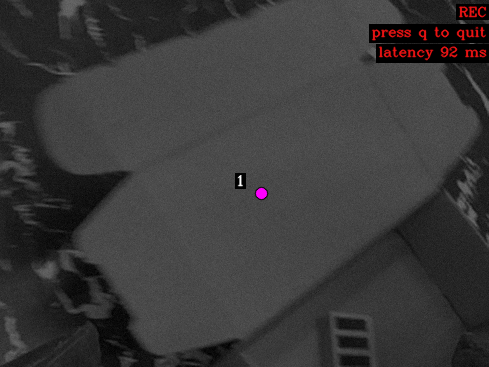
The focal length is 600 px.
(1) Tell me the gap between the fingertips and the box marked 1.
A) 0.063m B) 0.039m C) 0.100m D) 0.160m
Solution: D
